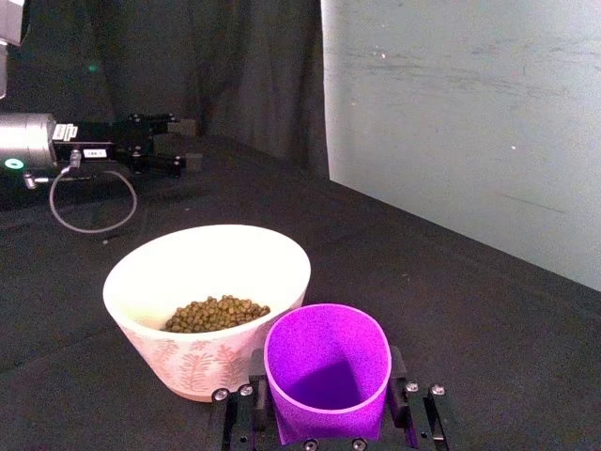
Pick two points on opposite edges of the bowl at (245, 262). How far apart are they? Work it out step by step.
Real size: about 12.9 cm
Edges: (140, 355), (289, 238)
Size in the image = sqrt((289 - 140)^2 + (355 - 238)^2) = 189 px
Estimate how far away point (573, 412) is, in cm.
24.0
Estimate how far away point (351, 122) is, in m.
0.943
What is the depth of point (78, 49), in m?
0.718
